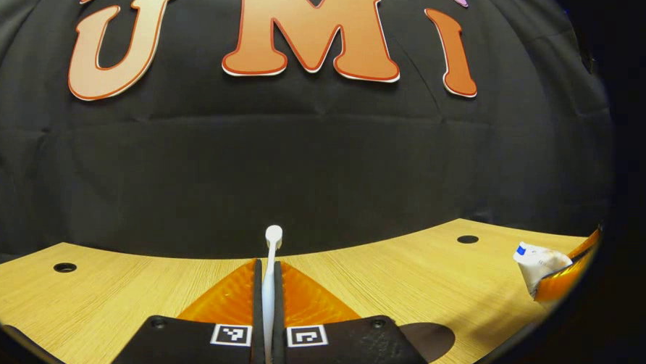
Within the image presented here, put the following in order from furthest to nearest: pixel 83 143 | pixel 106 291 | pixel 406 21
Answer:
pixel 406 21 → pixel 83 143 → pixel 106 291

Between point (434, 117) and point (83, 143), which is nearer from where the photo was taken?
point (83, 143)

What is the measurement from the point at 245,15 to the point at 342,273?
0.61 m

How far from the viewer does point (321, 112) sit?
1.453 ft

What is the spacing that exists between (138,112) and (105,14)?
1.207ft

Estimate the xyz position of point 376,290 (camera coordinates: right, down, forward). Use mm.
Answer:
(101, 205, 346)

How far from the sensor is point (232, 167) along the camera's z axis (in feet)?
1.34

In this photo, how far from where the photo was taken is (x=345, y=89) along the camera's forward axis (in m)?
0.45

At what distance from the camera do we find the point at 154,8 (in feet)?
0.88

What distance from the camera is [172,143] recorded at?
360 mm

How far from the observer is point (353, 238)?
20.85 inches

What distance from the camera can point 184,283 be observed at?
31.4 centimetres

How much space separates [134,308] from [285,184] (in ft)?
1.24

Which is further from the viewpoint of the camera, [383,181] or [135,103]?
[383,181]

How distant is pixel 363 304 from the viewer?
0.31 metres

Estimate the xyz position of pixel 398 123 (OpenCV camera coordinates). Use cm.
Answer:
(18.6, -15.0, 51.7)

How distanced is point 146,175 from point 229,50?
330 mm

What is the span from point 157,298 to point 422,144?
658mm

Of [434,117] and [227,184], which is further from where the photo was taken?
[434,117]

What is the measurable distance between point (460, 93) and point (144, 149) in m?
0.81

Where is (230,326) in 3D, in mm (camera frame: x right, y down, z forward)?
(-28, 61, 64)

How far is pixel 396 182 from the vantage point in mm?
539

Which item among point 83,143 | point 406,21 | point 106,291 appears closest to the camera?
point 106,291
